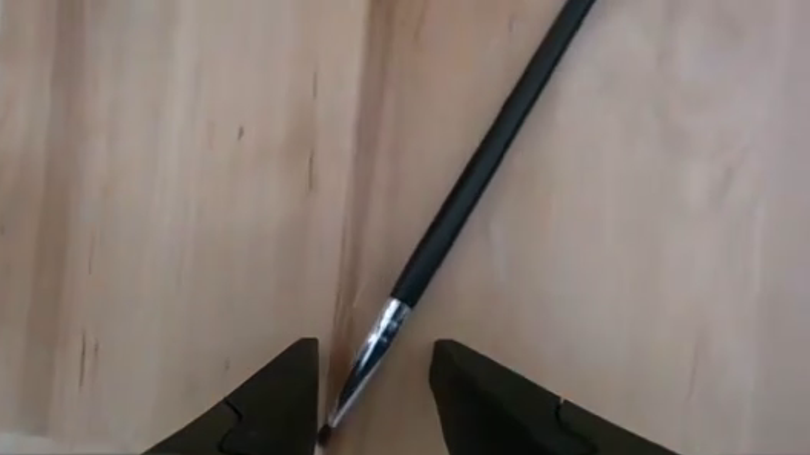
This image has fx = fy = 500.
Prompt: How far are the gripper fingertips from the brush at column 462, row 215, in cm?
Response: 3.7

